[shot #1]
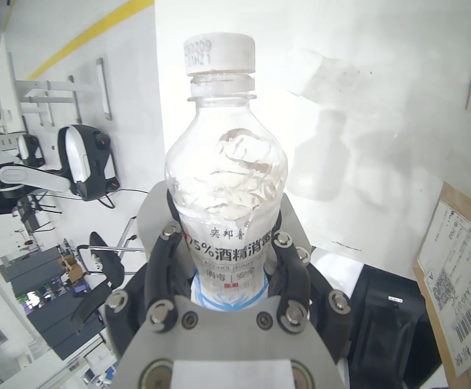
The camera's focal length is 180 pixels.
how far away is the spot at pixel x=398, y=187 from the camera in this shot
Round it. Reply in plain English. Seen from the camera, the spot at pixel x=398, y=187 lies at a depth of 19 centimeters.
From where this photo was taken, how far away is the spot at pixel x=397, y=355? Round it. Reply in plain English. From the lens, the spot at pixel x=397, y=355 is about 51 centimeters away.
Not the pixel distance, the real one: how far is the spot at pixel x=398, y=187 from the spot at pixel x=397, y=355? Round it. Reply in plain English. The estimated distance from the spot at pixel x=397, y=355 to the spot at pixel x=398, y=187 is 73 centimeters.
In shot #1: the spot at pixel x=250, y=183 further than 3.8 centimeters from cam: Yep.
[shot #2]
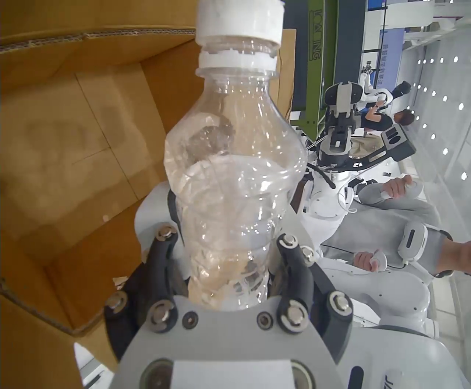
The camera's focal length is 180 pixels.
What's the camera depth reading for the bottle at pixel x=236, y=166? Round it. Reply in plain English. Along the camera's viewing axis, the bottle at pixel x=236, y=166 is 7 centimeters out.
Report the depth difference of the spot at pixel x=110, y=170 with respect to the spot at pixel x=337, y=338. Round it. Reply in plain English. The depth gap between the spot at pixel x=337, y=338 and the farther spot at pixel x=110, y=170 is 24 centimeters.
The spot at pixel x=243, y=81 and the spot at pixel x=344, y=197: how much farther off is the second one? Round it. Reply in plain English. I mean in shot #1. Along the optical axis, the spot at pixel x=344, y=197 is offset behind the spot at pixel x=243, y=81 by 15 centimeters.
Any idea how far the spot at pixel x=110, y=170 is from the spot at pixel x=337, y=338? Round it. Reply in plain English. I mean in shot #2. Between the spot at pixel x=110, y=170 and the spot at pixel x=337, y=338, the distance is 36 centimeters.
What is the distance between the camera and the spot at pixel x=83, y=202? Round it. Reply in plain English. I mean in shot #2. The distance from the camera to the spot at pixel x=83, y=202 is 28 centimeters.
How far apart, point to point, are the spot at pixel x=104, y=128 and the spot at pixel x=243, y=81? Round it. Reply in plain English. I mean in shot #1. The real-world distance between the spot at pixel x=104, y=128 and the spot at pixel x=243, y=81 is approximately 201 centimeters.
